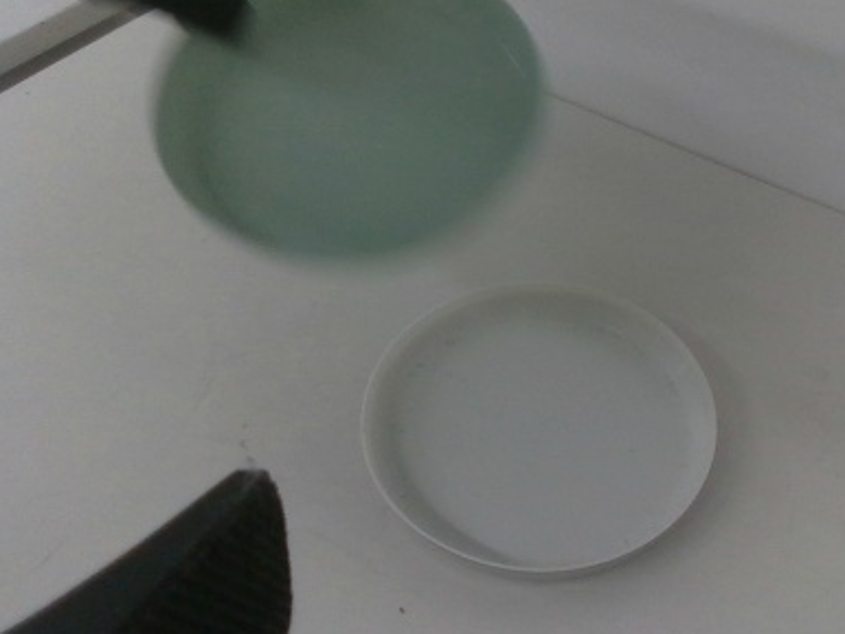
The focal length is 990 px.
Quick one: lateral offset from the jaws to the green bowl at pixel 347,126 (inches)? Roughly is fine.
About 4 inches left.
